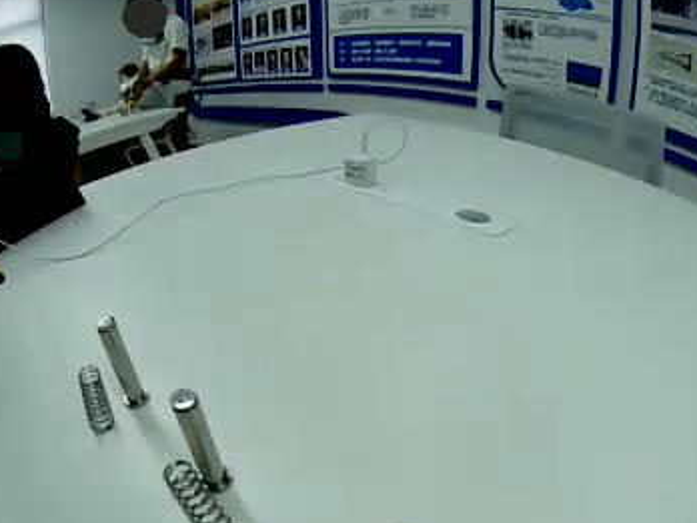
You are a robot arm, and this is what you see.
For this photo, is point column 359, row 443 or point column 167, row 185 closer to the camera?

point column 359, row 443

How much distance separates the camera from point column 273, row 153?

77.8 cm

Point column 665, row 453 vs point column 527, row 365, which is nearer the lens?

point column 665, row 453

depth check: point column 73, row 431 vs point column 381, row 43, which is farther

point column 381, row 43

